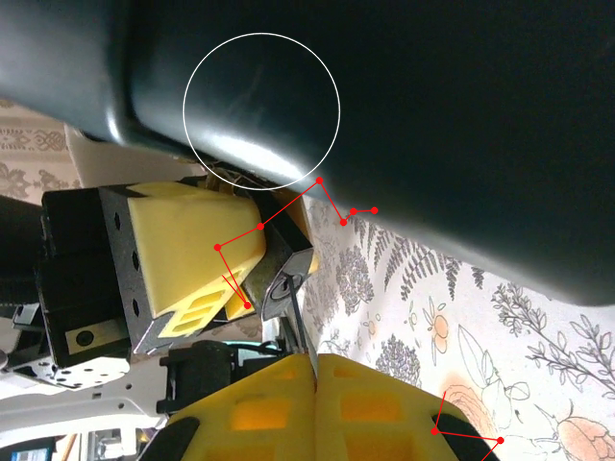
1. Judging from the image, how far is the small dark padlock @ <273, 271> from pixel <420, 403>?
5.2 cm
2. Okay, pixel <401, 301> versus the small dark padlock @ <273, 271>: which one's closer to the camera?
The small dark padlock @ <273, 271>
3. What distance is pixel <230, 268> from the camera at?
10.0 cm
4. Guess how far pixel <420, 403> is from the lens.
6.6 cm
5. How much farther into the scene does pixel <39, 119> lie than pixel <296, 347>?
11.4 cm
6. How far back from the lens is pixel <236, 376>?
41.9 cm
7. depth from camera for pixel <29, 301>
19.8 cm
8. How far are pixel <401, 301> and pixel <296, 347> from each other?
28.5 cm
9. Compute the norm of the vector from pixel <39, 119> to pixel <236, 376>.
50.6 cm
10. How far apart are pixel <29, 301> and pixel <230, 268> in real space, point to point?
16.4 cm
